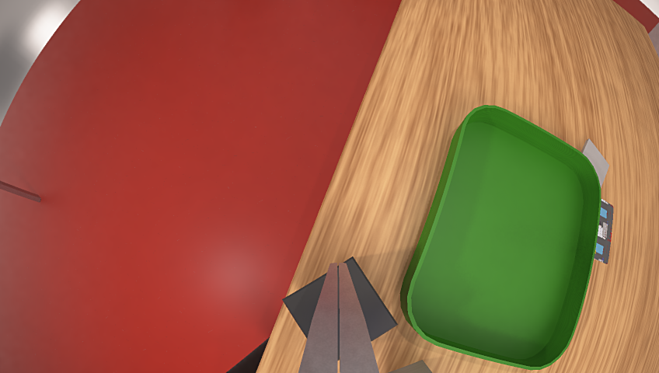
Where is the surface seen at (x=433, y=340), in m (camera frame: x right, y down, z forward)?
(0.091, 0.135, 0.206)

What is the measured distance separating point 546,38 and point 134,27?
2459 mm

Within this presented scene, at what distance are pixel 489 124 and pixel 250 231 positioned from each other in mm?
941

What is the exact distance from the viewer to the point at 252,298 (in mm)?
975

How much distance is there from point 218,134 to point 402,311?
3.783 ft

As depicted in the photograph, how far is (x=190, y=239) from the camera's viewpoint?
1.055 m

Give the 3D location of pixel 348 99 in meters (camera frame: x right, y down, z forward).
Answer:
(0.083, -0.383, 1.176)

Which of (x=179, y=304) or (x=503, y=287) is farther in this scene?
(x=179, y=304)

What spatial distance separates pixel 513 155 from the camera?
10.99 inches

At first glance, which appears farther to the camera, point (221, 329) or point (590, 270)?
point (221, 329)

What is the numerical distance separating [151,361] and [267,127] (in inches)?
47.95

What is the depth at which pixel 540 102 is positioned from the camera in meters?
0.299

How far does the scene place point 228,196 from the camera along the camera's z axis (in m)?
1.094

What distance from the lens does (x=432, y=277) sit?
252mm

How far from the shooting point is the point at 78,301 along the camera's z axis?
1.001 meters

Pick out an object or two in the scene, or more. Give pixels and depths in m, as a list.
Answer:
- tray (505, 244): 0.253 m
- tile (595, 160): 0.262 m
- card (604, 232): 0.241 m

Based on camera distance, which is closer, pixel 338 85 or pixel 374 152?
pixel 374 152

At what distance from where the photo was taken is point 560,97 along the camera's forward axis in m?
0.300
